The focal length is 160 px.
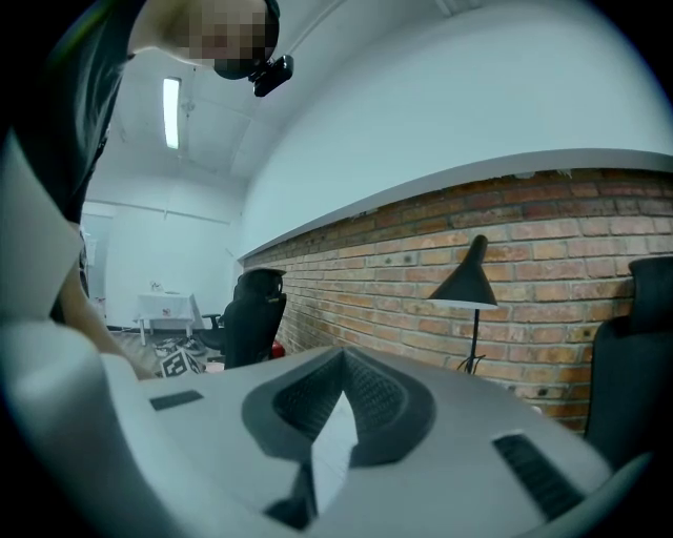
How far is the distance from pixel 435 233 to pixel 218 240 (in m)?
3.31

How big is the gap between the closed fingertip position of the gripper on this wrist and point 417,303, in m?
0.52

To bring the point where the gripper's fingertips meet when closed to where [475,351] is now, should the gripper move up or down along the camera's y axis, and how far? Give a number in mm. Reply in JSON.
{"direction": "down", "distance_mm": 207}

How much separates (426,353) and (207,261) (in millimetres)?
3311

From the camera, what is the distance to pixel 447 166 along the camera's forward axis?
1.169ft

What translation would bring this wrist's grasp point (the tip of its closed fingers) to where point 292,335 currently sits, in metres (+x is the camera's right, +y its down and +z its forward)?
(-0.349, 0.476, 1.044)

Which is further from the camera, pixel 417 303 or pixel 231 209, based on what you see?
pixel 231 209

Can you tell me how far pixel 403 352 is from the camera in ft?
1.78

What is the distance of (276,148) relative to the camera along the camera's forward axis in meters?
1.68

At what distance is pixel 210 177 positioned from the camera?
94.10 inches

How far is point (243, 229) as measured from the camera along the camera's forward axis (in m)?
2.37

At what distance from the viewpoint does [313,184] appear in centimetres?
86.1

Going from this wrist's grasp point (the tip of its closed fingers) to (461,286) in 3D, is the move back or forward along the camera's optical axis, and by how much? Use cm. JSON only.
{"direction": "forward", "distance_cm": 14.3}

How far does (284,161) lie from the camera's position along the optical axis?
133.3 centimetres

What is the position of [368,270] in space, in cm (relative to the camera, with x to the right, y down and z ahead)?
(13.4, 1.3, 70.6)

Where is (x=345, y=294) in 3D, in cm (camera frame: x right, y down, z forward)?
(3.4, 13.8, 79.7)

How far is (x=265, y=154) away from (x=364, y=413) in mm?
3053

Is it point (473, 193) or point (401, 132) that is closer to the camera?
point (473, 193)

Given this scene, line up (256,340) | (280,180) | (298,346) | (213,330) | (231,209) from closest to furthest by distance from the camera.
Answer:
(256,340) → (298,346) → (280,180) → (213,330) → (231,209)

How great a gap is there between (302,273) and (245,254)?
58.09 inches

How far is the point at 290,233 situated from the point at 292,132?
1.19 m

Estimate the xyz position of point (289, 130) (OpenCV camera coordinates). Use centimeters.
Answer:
(-55.5, -154.9, 142.5)

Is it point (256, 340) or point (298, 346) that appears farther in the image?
point (298, 346)

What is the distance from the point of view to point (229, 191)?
2.65 meters

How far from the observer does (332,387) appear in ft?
0.29

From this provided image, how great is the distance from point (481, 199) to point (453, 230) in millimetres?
143

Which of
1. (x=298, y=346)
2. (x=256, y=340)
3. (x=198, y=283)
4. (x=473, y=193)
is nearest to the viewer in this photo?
(x=473, y=193)
